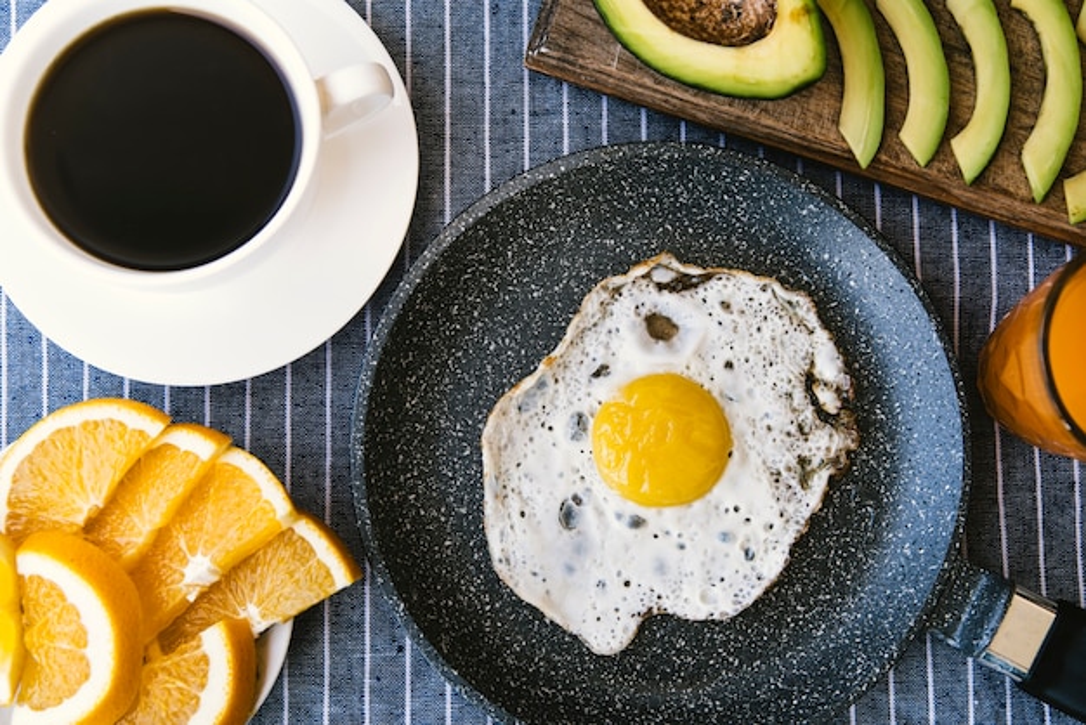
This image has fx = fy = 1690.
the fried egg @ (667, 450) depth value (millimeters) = 502
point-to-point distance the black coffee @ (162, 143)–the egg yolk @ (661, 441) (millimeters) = 167
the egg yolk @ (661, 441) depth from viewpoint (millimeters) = 501
